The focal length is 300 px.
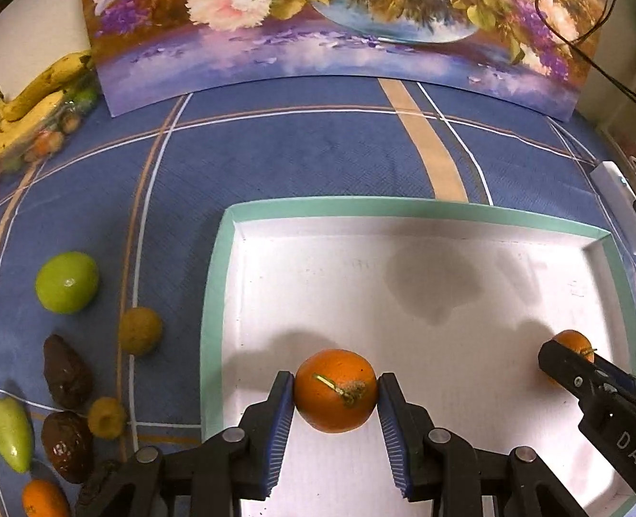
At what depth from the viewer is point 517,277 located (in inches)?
6.31

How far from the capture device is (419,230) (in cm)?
16.5

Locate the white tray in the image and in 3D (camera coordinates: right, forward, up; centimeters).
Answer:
(214, 300), at (-4.6, 12.5, -1.8)

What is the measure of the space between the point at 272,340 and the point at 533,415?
159 mm

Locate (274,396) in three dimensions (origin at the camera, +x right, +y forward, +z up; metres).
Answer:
(-0.015, 0.090, -0.046)

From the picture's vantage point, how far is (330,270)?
157 millimetres

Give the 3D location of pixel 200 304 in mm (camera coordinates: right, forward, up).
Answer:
(-64, 149, -23)

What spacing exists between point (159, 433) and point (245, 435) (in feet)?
0.293

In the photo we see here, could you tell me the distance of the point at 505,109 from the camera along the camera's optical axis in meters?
0.262

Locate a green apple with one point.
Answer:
(67, 289)

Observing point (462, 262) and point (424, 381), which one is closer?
point (424, 381)

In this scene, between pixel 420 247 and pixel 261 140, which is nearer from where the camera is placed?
pixel 420 247

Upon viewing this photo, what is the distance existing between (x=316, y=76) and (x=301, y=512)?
34.2 cm

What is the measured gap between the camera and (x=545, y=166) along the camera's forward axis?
0.717ft

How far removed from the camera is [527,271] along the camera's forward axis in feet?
0.534

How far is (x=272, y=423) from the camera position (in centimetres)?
7.6

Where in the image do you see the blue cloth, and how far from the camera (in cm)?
(279,156), 19.4 cm

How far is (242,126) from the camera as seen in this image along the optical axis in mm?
213

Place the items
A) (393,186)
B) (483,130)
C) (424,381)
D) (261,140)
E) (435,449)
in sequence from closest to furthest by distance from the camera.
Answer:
1. (435,449)
2. (424,381)
3. (393,186)
4. (261,140)
5. (483,130)

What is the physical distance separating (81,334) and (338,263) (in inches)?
6.63
